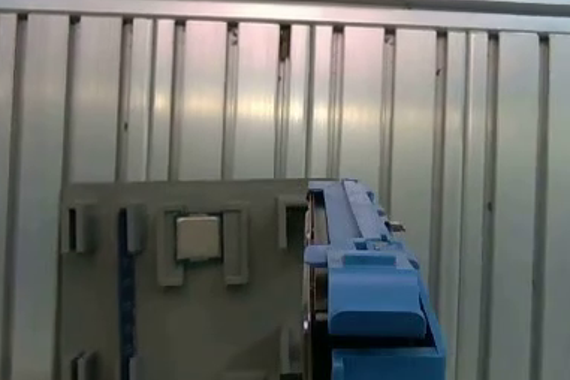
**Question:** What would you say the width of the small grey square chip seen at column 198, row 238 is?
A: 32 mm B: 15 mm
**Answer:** A

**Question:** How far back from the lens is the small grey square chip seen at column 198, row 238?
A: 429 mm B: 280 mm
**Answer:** A

